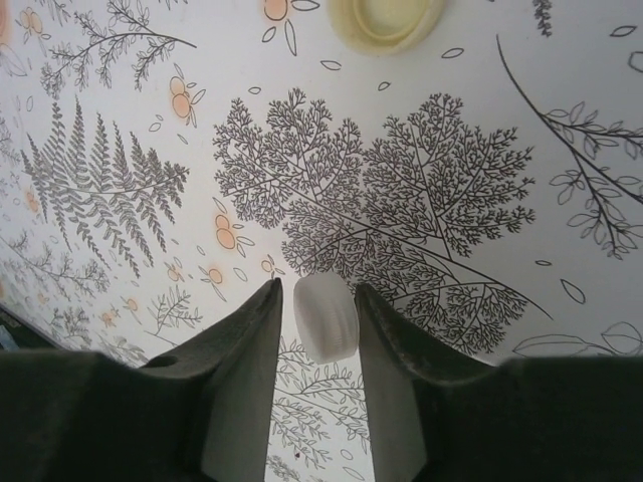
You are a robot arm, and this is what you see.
How far ahead, along the approach direction, is the pale yellow cap seen at [390, 18] from the gripper fingers?
Options: 39 millimetres | 84 millimetres
39 millimetres
The pale yellow cap seen at [390, 18] sits on which side of the fingers, left or right?
Options: right | left
right
Please estimate the fingertips' distance from the white cap seen at [327, 319]. I need it in millimeters.
14 millimetres
